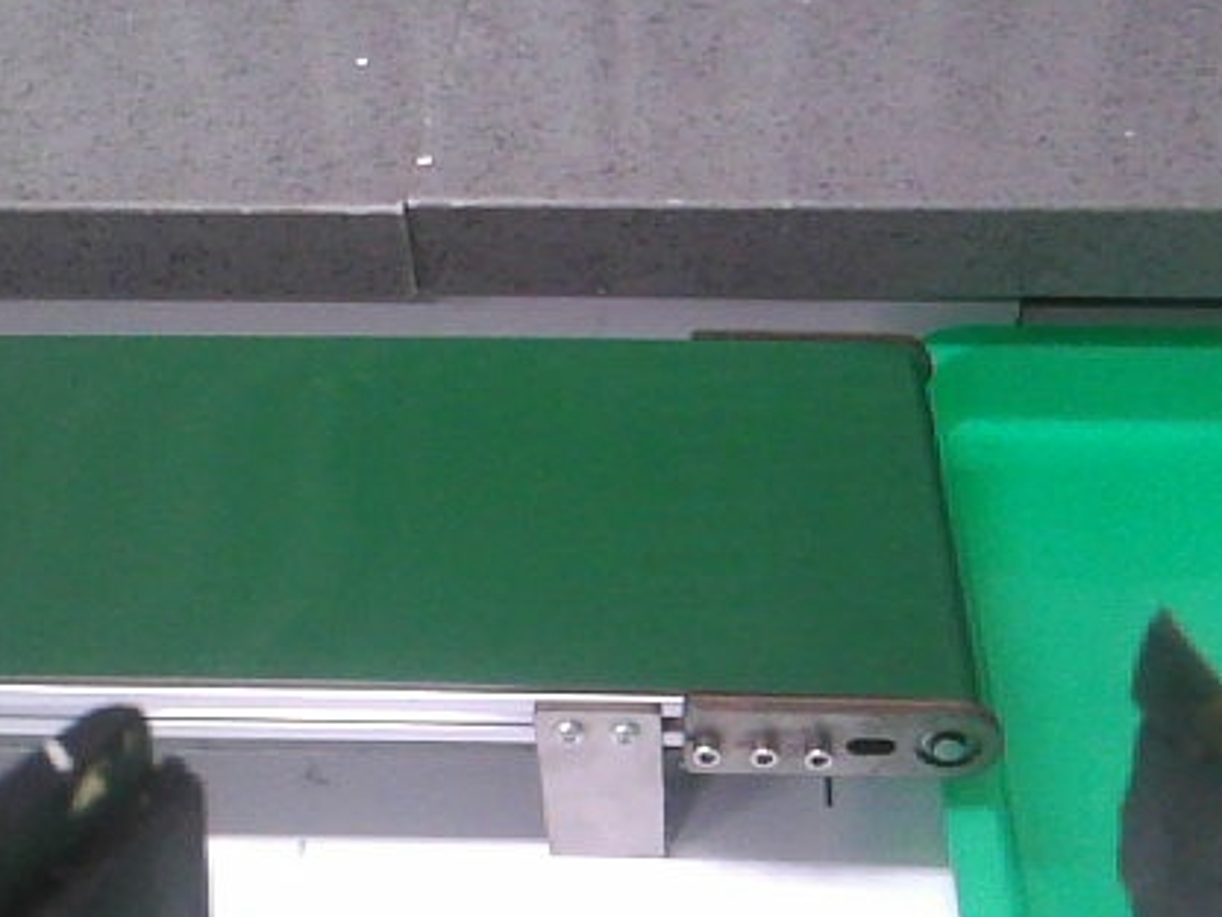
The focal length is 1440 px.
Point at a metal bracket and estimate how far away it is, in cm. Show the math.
Pixel: (603, 750)
Opposite edges: (541, 780), (662, 780)
Size in pixels = 662 - 541 = 121 px
Physical size ≈ 3.3 cm
Distance = focal length * physical size / size in pixels = 1440 * 3.3 / 121 = 39.3 cm
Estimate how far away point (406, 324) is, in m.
0.543
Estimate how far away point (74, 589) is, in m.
0.409
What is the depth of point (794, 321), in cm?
53.9
